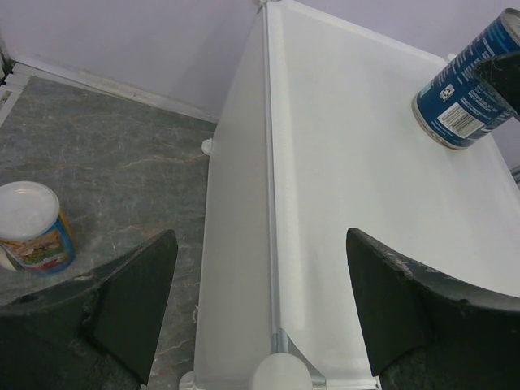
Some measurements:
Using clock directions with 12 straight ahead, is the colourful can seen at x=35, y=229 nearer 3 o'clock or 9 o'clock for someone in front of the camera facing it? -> 3 o'clock.
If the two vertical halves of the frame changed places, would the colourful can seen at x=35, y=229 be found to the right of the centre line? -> Yes.
